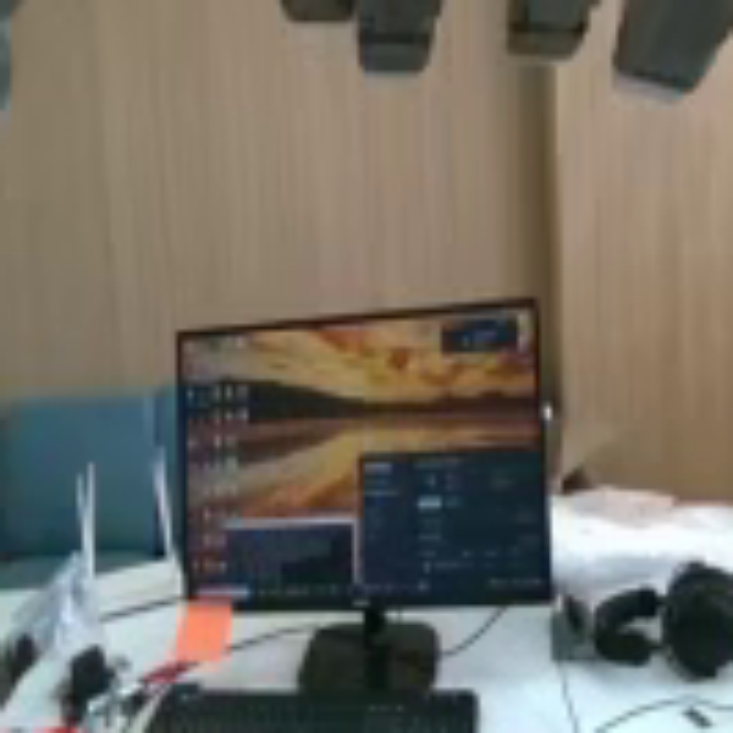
<question>Am I right that the surface at [151, 300] is closer to the camera than the monitor at [360, 443], or not? Reply YES or NO.</question>
<answer>NO</answer>
